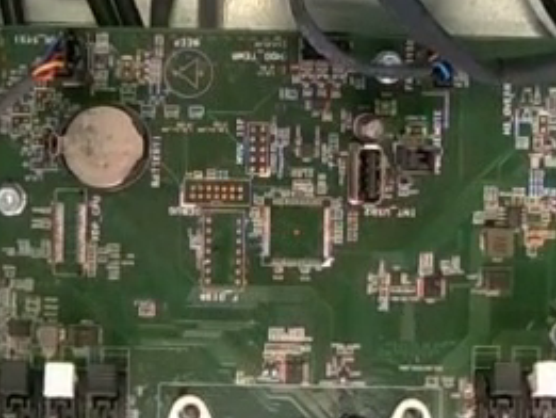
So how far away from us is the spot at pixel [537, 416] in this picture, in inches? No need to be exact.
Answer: 9 in.
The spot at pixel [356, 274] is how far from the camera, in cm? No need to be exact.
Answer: 22 cm.
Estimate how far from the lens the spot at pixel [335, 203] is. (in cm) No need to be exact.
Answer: 22 cm.
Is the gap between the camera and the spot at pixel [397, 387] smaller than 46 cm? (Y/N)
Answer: Y.
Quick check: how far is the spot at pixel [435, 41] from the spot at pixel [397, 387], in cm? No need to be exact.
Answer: 9 cm.
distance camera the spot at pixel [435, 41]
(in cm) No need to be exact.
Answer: 17 cm.
